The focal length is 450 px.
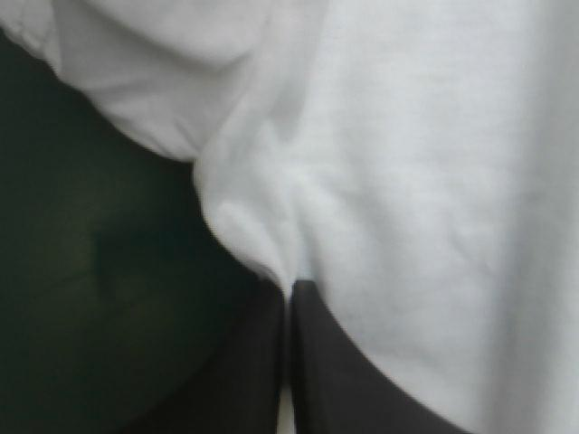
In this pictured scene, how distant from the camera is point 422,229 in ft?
0.38

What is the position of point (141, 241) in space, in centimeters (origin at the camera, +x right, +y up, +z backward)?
(-3.7, -1.2, -11.7)

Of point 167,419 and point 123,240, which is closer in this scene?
point 167,419

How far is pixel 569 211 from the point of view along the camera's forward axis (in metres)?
0.12

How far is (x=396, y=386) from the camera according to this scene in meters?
0.07

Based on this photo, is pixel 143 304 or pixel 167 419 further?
pixel 143 304

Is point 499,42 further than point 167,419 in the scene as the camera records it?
Yes

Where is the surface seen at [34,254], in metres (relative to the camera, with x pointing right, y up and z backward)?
(-0.065, -0.015, -0.117)

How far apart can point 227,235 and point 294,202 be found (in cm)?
1.9

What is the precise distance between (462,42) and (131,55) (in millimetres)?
80

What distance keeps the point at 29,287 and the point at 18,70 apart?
0.181 feet

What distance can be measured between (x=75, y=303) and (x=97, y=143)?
4.3 centimetres

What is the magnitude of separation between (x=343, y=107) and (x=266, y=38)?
0.03m

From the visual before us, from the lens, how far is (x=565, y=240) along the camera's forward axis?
11.8 cm

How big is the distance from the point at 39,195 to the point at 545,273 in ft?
0.44

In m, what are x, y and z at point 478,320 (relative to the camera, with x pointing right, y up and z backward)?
(0.053, -0.035, -0.124)

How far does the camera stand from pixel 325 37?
109mm

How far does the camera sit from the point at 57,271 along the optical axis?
11.7cm

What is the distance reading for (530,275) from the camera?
0.12 metres

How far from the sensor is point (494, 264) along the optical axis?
12.1 centimetres

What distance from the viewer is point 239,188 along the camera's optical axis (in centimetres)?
11.2
